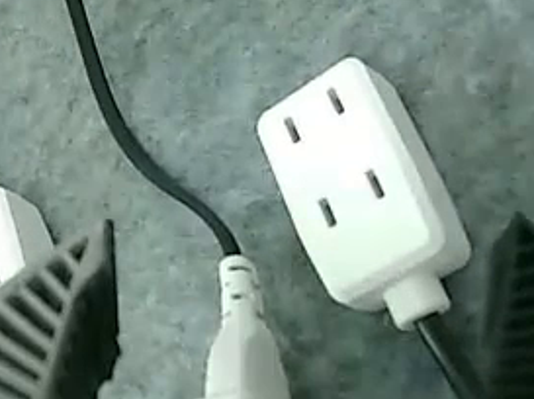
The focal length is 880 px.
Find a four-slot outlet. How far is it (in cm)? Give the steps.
Position in the image: (358, 180)
Opposite edges: (307, 82), (425, 317)
Size in pixels = √((425 − 307)² + (317 − 82)²) = 263 px
True size ≈ 5.6 cm
Distance = focal length × true size / size in pixels = 880 × 5.6 / 263 = 18.7 cm
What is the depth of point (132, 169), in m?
0.248
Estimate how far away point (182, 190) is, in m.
0.227
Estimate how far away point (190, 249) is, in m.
0.223
